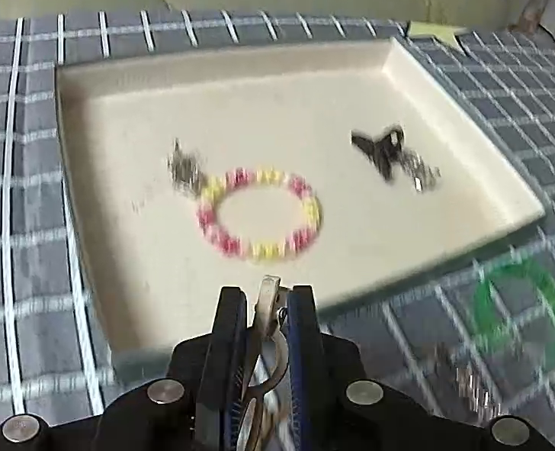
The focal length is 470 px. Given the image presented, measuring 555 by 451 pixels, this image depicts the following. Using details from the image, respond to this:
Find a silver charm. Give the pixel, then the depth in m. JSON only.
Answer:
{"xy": [182, 161], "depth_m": 0.281}

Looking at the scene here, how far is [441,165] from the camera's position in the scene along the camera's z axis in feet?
1.11

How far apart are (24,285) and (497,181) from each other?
12.72 inches

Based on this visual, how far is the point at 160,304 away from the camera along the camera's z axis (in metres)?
0.23

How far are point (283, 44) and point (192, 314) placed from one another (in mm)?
226

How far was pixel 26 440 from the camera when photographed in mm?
65

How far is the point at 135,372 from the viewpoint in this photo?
0.629 ft

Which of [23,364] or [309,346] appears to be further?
[23,364]

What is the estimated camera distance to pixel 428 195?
314 mm

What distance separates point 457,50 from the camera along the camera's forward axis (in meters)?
0.48

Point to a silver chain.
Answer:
[465,380]

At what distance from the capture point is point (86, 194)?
256 mm

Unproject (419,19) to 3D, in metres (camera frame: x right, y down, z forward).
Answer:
(0.255, -0.360, 0.750)

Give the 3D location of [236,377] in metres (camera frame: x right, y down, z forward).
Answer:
(-0.008, 0.030, 0.089)

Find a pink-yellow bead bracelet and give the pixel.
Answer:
[258, 213]

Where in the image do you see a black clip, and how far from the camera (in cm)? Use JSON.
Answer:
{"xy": [378, 146], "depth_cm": 31.5}

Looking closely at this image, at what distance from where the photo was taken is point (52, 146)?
27.8 centimetres

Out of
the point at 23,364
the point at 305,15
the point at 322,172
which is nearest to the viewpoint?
the point at 23,364

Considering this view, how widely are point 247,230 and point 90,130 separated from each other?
4.98 inches

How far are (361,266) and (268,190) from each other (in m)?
0.07

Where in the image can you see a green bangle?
(523,314)

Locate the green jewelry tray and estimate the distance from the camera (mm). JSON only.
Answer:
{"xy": [460, 124], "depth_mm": 348}

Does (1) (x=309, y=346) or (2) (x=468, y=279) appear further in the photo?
(2) (x=468, y=279)
